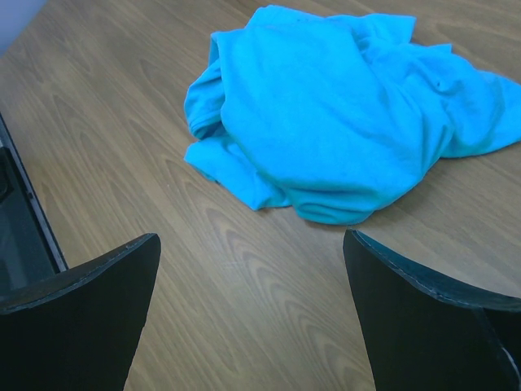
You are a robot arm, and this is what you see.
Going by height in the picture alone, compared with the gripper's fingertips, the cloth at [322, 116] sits higher.
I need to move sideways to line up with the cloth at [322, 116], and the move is 5.2 cm to the right.
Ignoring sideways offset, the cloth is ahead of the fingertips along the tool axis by 12.3 cm.
